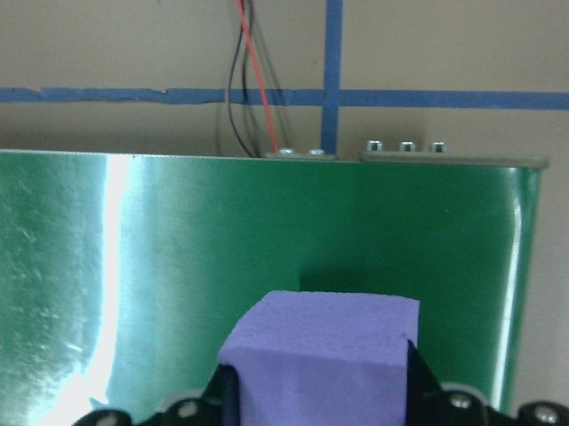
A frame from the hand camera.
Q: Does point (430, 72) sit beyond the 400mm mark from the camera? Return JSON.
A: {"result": false}
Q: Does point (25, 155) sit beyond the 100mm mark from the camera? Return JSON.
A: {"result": true}
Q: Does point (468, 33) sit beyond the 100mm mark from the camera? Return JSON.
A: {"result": true}
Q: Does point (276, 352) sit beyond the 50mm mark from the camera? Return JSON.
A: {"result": true}
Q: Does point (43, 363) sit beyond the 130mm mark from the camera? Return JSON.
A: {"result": true}
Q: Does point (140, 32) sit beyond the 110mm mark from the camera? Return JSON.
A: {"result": true}
